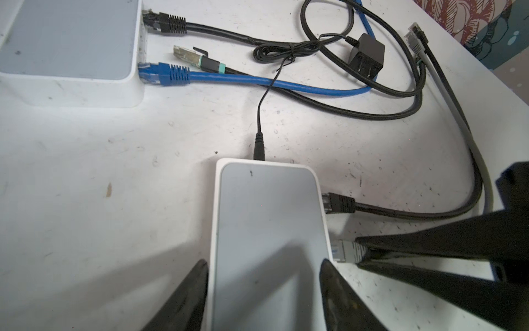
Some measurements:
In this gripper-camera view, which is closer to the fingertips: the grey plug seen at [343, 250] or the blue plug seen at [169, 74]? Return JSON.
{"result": "grey plug"}
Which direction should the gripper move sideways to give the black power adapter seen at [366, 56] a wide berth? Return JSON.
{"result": "left"}
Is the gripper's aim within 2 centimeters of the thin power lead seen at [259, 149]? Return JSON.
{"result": false}
